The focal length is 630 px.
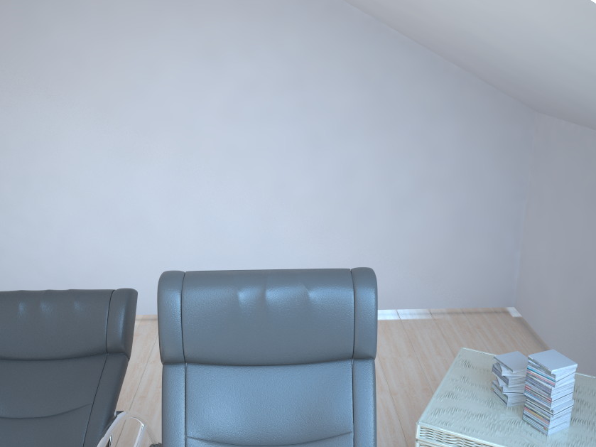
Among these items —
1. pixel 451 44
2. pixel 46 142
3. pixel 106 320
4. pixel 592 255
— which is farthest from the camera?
pixel 46 142

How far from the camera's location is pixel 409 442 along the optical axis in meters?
3.24

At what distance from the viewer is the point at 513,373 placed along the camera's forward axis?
2616 millimetres

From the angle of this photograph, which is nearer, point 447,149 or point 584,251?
point 584,251

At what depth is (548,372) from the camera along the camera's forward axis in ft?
7.90

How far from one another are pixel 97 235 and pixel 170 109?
1040 mm

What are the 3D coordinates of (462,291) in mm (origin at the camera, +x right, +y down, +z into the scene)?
(1233, 505, 4685)

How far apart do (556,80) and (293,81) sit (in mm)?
1978

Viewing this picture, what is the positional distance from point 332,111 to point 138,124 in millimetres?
1306

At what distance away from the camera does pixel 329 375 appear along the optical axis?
210 cm

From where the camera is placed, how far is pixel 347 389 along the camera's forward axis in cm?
207

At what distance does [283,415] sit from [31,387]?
1.17 m

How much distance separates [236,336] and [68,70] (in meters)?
2.77

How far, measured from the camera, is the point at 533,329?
14.4ft

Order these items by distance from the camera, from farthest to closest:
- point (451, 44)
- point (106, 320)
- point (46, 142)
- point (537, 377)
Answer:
point (46, 142) > point (451, 44) > point (106, 320) > point (537, 377)

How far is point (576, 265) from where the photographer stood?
12.3 feet

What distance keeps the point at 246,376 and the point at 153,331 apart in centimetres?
253

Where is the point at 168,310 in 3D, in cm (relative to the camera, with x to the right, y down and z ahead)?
(-42, 28, 204)

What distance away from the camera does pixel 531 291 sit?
4420 millimetres

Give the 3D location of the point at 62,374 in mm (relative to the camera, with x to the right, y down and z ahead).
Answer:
(-977, 626, 2617)

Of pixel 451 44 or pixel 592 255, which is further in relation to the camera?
pixel 592 255

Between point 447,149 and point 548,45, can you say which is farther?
point 447,149

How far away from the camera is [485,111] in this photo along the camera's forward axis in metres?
4.30
